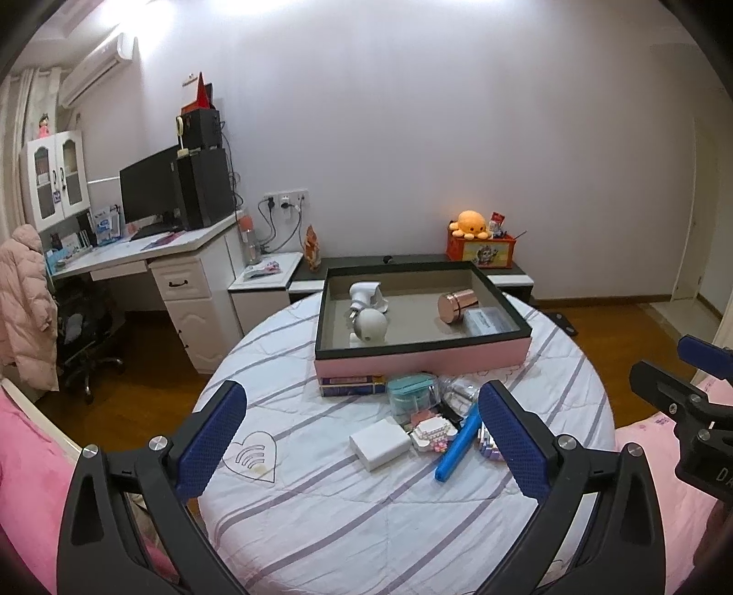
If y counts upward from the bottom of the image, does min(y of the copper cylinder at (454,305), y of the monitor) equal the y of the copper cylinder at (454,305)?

Yes.

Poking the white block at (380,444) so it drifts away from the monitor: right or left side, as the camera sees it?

Left.

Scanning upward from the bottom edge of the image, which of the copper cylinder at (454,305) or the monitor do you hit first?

The copper cylinder.

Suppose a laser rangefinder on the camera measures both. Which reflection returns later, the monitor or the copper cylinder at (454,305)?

The monitor.

